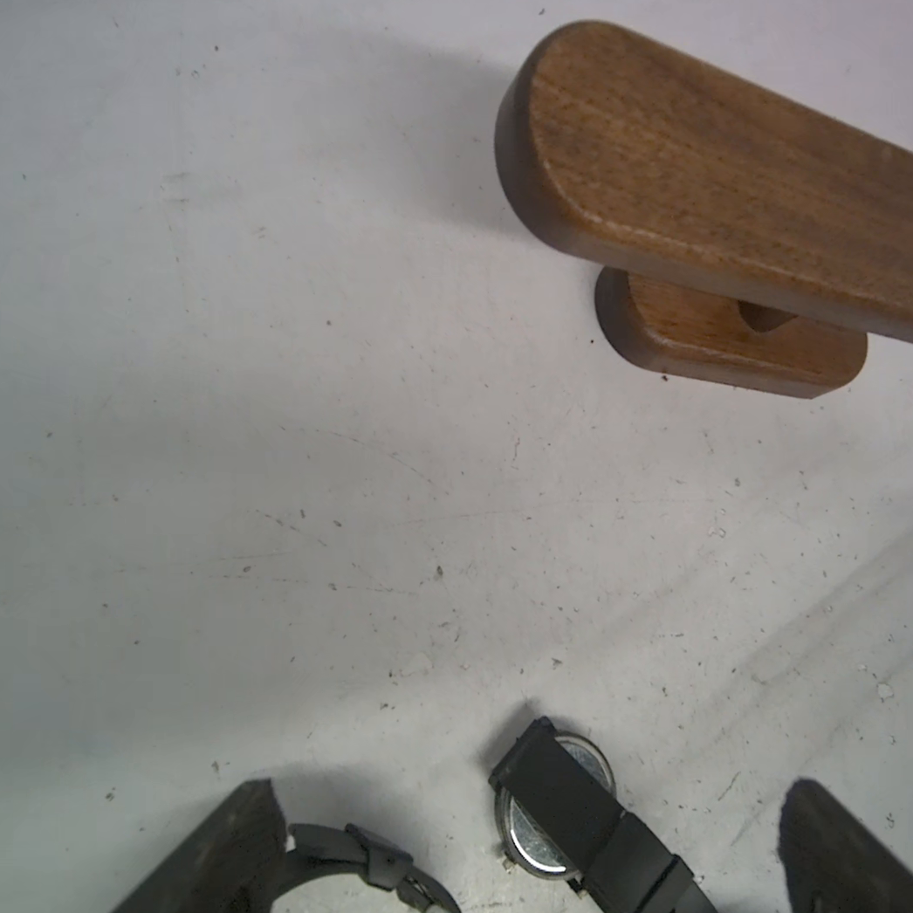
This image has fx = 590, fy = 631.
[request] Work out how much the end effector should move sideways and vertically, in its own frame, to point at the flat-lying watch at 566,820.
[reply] right: 1.4 centimeters, down: 7.4 centimeters
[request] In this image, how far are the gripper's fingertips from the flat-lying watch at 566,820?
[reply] 9.0 centimeters
